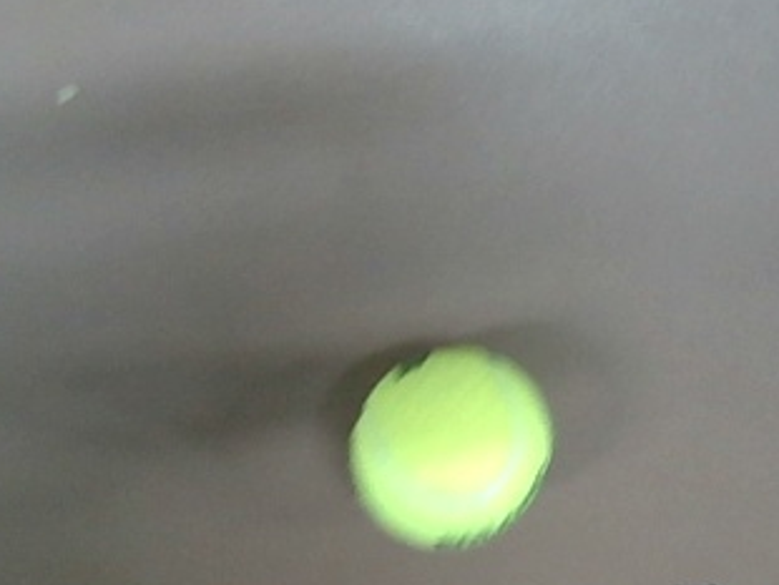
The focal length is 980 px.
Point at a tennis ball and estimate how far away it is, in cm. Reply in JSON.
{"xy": [456, 428], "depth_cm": 32.0}
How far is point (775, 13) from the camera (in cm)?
35.1
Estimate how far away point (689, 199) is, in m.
0.364
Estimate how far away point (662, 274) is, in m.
0.369
